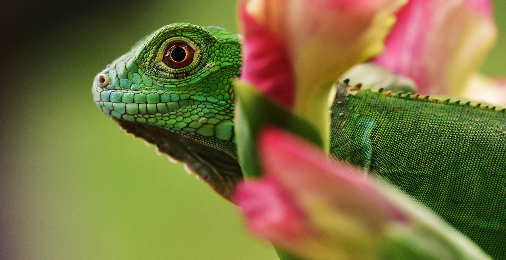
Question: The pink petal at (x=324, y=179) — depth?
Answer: 12.6 cm

